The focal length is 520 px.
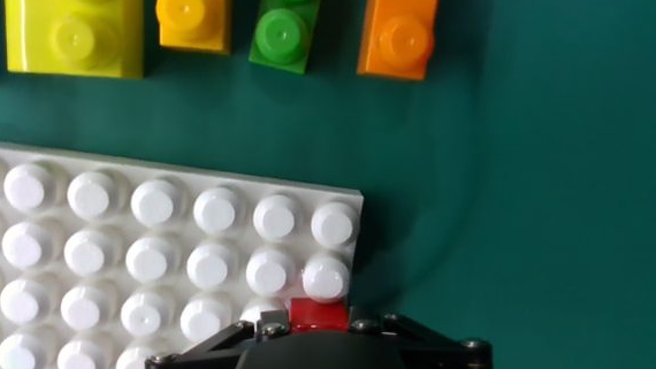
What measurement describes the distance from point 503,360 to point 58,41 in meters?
0.323

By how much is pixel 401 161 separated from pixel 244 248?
10.9 centimetres

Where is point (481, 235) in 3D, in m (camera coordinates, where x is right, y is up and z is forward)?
(0.098, -0.032, 0.333)

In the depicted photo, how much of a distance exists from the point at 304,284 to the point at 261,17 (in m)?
0.144

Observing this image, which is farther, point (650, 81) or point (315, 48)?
point (650, 81)

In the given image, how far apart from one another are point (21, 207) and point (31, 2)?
0.102 metres

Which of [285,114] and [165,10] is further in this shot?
[285,114]

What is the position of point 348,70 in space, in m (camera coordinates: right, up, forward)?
(0.012, 0.068, 0.308)

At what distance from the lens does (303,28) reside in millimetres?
267

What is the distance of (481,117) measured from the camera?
320mm

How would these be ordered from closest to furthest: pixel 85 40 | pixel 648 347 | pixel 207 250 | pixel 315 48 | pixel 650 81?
pixel 85 40, pixel 207 250, pixel 315 48, pixel 650 81, pixel 648 347

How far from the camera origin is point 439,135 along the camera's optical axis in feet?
1.048

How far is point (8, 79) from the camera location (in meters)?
0.294

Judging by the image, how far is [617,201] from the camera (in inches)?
13.26

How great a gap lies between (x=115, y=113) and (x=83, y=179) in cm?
5.2

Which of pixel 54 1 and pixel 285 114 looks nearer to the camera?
pixel 54 1

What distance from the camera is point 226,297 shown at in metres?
0.291

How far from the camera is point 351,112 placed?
31.3 centimetres

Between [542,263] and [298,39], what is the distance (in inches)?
8.38

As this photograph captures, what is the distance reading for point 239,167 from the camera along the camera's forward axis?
12.30 inches

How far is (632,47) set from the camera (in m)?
0.320

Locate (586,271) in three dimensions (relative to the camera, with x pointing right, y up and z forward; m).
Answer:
(0.169, -0.057, 0.344)

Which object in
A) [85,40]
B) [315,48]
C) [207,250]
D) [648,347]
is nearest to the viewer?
[85,40]
